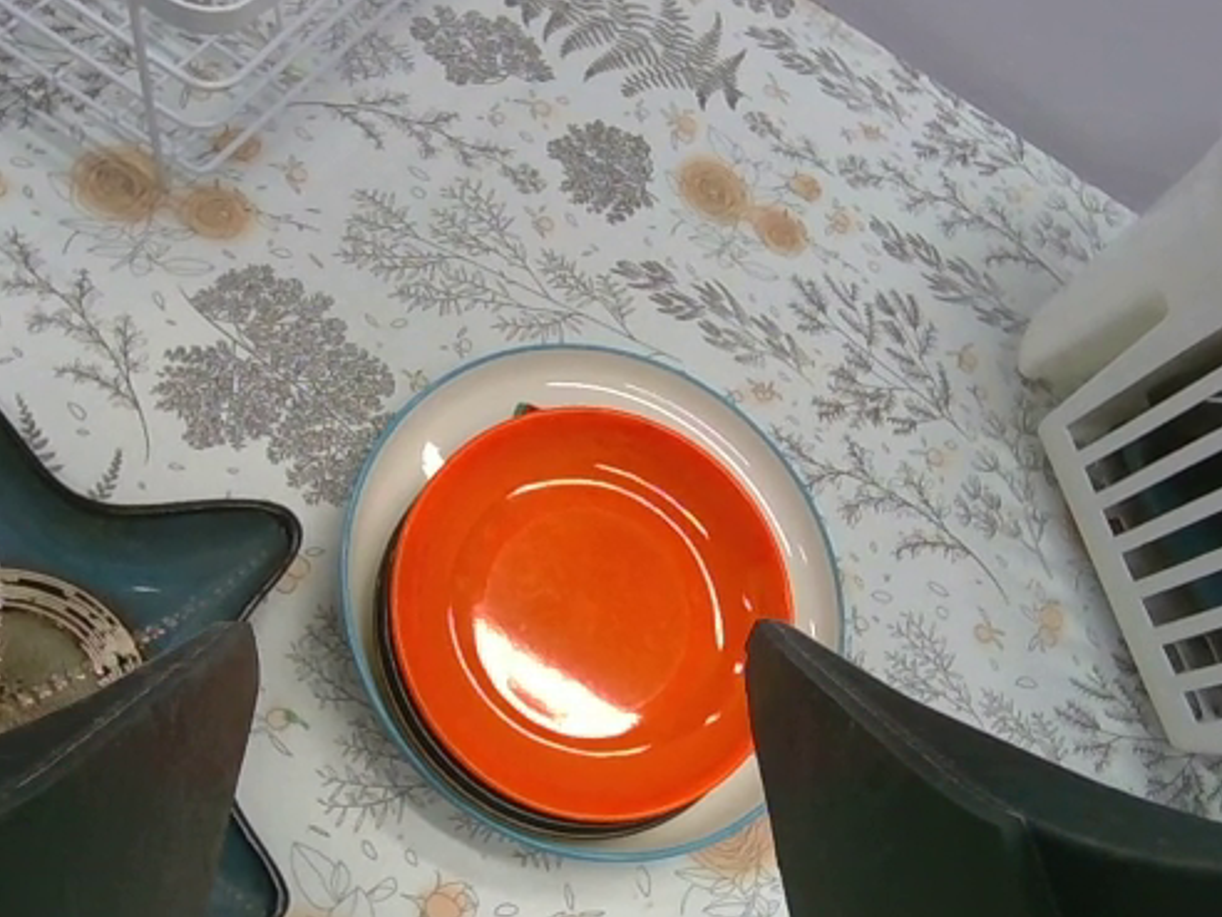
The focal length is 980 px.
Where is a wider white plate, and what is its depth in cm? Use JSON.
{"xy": [470, 398], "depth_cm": 39.4}
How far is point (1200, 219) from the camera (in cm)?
38.6
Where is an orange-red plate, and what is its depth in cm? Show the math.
Position in the image: (587, 570)
Edge pixels: (527, 805), (641, 419)
Size in pixels = √((641 − 527)² + (805 − 419)²) = 402 px
True size ≈ 14.9 cm
Distance = focal length × true size / size in pixels = 980 × 14.9 / 402 = 36.3 cm
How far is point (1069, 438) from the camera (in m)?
0.47
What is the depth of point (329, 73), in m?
0.47
